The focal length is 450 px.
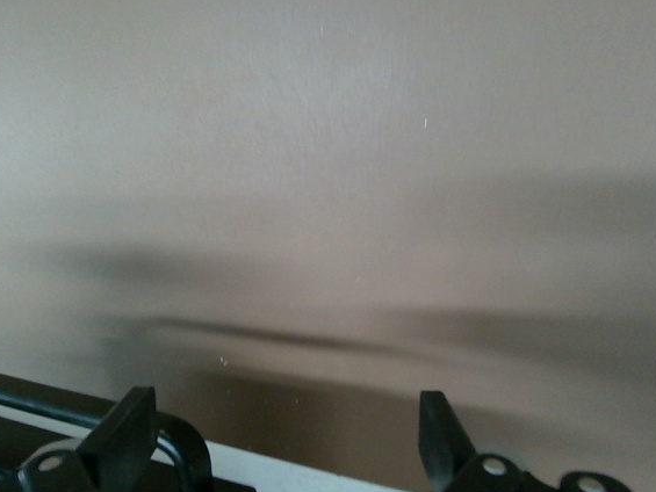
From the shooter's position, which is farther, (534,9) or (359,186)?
(359,186)

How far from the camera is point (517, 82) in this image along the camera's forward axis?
230 millimetres

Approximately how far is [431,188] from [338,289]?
8.7cm

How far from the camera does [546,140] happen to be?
0.758 ft

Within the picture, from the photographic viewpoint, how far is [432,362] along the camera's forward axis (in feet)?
0.917

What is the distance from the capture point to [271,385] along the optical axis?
32.6 centimetres

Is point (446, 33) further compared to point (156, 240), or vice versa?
point (156, 240)

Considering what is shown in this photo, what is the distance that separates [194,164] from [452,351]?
0.681ft

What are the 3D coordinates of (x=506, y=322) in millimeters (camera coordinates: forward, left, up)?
(259, -102, -43)

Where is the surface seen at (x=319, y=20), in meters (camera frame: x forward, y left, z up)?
(0.256, 0.005, 0.131)

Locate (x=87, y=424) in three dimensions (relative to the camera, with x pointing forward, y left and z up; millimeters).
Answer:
(209, 112, -83)

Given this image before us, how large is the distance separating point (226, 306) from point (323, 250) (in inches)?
3.49

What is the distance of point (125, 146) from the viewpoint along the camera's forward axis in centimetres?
32.2

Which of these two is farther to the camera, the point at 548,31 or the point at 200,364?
the point at 200,364

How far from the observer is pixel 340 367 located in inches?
11.89

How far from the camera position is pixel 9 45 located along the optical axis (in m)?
0.341

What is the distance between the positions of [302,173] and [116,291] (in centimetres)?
19.0

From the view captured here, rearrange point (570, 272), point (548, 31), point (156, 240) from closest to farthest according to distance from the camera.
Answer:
point (548, 31) → point (570, 272) → point (156, 240)

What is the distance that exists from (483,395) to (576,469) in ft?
0.216

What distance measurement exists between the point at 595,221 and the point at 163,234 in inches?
10.88

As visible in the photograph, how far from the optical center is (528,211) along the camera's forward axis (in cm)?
24.2

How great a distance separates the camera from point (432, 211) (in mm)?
259

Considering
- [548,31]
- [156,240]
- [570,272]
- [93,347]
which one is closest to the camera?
[548,31]
